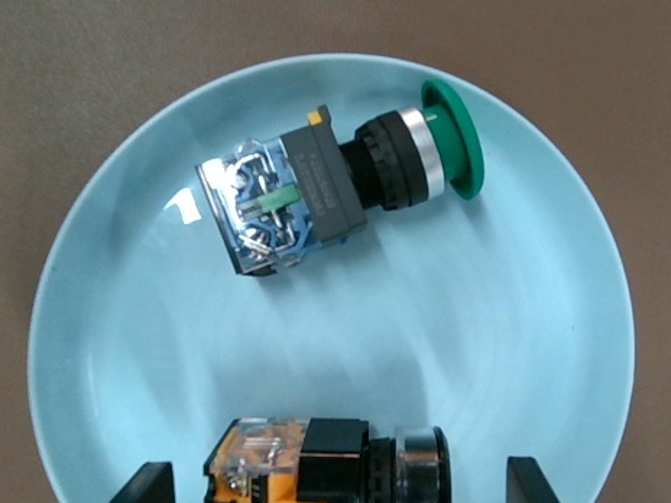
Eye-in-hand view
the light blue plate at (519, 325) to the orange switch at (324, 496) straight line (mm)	88
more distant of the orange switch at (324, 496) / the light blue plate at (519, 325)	light blue plate
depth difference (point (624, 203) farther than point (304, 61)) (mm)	27
